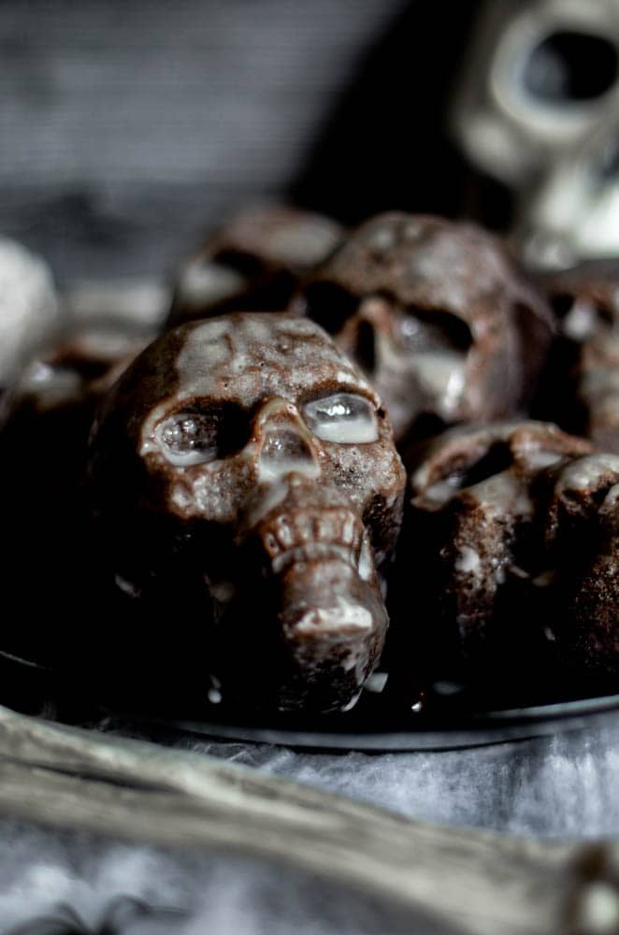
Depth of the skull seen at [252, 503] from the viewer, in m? 0.281m
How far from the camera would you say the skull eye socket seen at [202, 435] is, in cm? 29.2cm
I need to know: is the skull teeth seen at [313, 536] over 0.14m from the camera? yes
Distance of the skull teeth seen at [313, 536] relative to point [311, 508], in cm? 0.5cm
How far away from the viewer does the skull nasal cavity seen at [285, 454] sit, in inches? 11.3in
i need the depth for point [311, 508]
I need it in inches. 10.9in
